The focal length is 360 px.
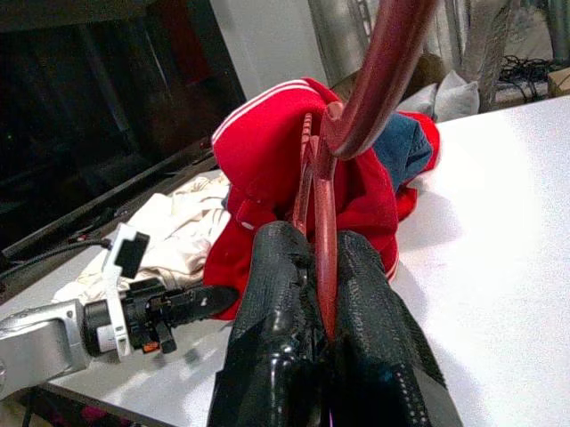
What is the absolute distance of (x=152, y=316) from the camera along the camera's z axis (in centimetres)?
30.8

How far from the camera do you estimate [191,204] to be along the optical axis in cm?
64.6

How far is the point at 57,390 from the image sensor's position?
1.269 ft

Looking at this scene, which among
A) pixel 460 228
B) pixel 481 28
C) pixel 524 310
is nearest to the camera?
pixel 524 310

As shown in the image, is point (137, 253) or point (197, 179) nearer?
point (137, 253)

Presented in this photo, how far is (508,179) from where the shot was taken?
42.2 cm

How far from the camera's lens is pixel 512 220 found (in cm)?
35.2

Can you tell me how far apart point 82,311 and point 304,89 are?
26.0cm

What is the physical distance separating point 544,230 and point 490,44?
0.98 m

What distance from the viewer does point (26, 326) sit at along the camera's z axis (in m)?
0.28

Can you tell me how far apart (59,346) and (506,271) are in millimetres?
367

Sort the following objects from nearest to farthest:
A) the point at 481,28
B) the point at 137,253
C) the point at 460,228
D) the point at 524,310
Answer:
the point at 524,310, the point at 137,253, the point at 460,228, the point at 481,28

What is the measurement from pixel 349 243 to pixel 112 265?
0.902 ft

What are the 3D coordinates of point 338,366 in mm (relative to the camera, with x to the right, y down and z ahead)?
(9, 26, 60)

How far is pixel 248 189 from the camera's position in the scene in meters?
0.21

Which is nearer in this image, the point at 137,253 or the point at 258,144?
the point at 258,144

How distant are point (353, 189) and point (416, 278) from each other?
0.13 m

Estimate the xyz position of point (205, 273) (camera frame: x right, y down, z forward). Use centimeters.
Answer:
(-7.8, 6.0, 34.7)

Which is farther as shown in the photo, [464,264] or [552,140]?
[552,140]

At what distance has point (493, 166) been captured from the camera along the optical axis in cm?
46.1

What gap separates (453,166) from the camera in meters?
0.50

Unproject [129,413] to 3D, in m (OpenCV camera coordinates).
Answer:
(-0.140, 0.180, 0.320)
